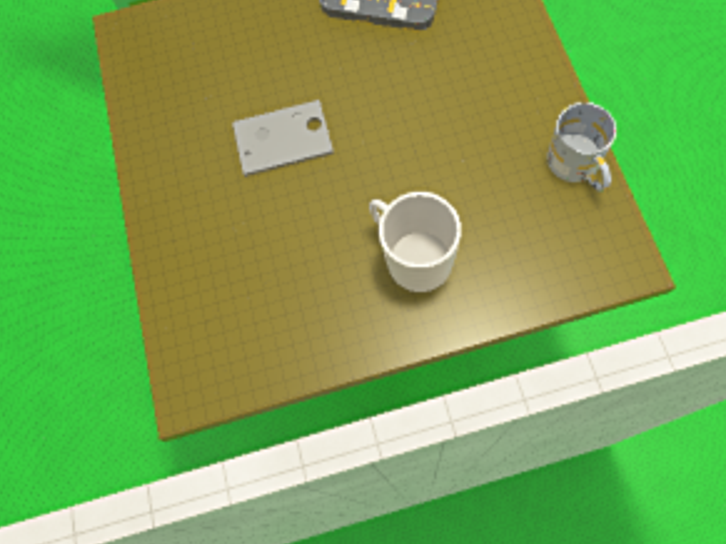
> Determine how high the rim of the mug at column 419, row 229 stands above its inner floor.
11.4 cm.
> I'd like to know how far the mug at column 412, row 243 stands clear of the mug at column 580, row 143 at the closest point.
18.2 cm.
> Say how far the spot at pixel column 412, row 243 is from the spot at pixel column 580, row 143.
28.4 cm.
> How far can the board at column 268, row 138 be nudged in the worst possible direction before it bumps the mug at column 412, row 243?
13.6 cm.
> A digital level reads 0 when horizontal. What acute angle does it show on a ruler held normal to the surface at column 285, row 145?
90 deg.
